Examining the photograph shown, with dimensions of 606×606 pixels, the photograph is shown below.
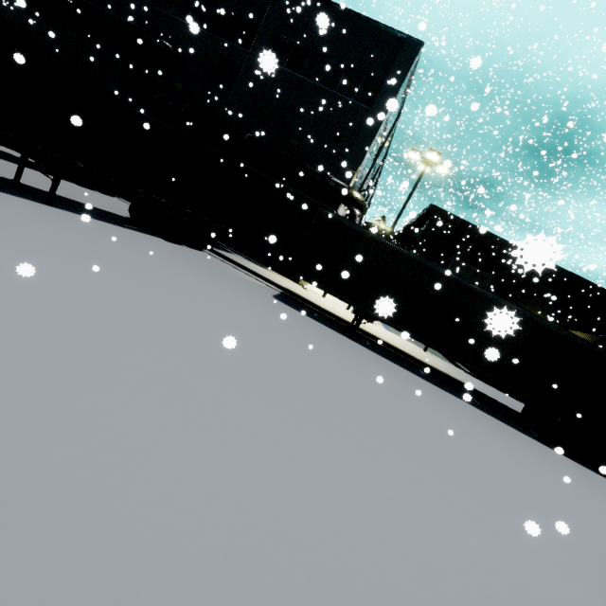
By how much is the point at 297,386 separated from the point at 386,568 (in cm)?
296

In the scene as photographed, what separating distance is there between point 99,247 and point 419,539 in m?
8.36

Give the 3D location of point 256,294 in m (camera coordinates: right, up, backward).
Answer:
(-1.71, 0.29, -11.09)

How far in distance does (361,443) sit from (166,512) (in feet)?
10.2

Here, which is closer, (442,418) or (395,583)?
(395,583)

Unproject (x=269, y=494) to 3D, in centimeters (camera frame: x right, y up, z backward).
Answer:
(-32, -181, -287)

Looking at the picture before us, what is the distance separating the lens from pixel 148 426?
2.91 m

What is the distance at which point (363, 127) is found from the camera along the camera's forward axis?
17.4 metres

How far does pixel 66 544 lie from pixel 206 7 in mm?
25841

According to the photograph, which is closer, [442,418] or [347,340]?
[442,418]

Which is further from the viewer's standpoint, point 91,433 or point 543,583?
point 543,583

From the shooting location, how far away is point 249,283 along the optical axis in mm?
12555

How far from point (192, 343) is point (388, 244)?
28.3 ft

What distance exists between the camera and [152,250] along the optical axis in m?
9.72

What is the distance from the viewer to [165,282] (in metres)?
7.29

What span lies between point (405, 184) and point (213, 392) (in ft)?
12.7

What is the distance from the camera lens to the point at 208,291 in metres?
8.44

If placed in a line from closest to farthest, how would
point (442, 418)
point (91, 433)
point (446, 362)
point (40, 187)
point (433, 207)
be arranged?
point (91, 433) < point (442, 418) < point (40, 187) < point (446, 362) < point (433, 207)

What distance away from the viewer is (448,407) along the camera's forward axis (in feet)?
30.9

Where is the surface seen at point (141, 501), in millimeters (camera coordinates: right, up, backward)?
(-1187, -1459, -2229)

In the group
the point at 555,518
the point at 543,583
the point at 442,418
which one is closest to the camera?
the point at 543,583

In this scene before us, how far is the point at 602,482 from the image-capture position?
10242mm

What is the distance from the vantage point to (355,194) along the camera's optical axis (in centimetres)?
1700
